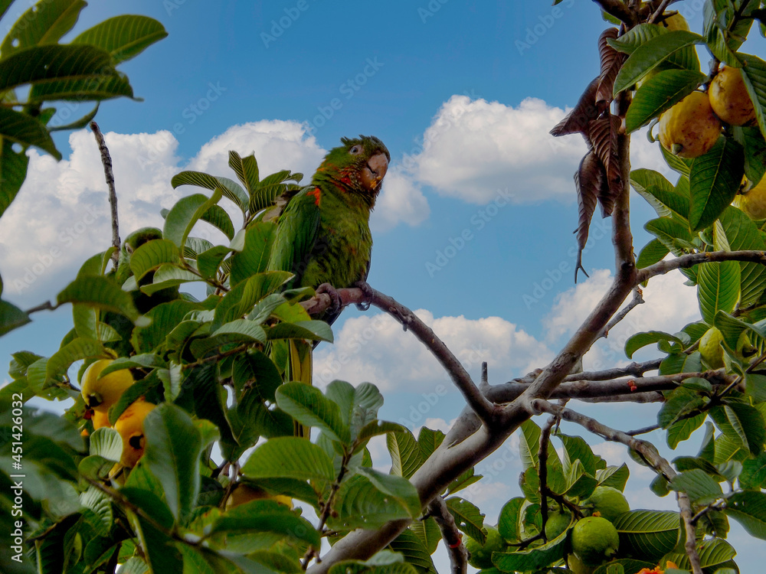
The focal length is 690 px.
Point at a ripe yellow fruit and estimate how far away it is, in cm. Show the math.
Position in the image: (253, 495)
Edge pixels: (229, 494), (292, 499)
Apparent size = √((292 - 229)² + (499 - 494)²) = 63 px
Actual size ≈ 6.3 cm
Depth = focal length · actual size / apparent size = 690 · 6.3 / 63 = 69.0 cm
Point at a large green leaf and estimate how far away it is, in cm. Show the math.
Position in the image: (173, 457)
Edge pixels: (165, 403), (184, 521)
Apparent size = √((184 - 165)² + (521 - 403)²) = 120 px
Actual size ≈ 8.8 cm
Depth = focal length · actual size / apparent size = 690 · 8.8 / 120 = 50.6 cm
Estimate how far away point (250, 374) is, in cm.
66.9
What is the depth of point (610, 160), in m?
0.729
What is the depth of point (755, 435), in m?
0.809
